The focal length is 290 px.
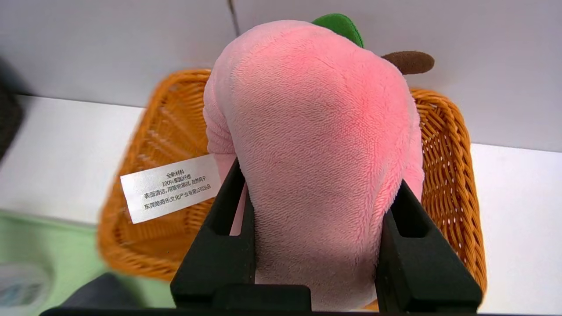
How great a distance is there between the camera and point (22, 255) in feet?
0.988

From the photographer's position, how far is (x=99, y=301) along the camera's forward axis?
0.258 metres

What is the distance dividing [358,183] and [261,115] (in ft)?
0.113

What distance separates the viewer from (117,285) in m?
0.281

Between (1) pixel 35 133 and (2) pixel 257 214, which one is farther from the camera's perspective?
(1) pixel 35 133

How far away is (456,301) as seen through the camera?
0.064 metres

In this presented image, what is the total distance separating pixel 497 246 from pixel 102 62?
471 millimetres

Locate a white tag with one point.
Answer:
[171,186]

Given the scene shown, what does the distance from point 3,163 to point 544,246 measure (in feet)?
2.083

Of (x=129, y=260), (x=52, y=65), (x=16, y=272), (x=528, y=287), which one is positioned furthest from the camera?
(x=52, y=65)

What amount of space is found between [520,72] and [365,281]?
10.39 inches

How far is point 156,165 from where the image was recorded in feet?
0.882

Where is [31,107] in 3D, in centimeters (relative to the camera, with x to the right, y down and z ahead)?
(-35.7, -7.7, 40.1)

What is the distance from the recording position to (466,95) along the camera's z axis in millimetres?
277

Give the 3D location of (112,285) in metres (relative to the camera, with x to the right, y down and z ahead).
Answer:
(-0.167, 0.121, 0.278)

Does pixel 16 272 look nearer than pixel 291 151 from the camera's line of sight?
No

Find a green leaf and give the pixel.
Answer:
[340,26]

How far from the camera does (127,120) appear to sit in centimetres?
38.4

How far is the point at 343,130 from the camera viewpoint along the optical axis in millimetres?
82
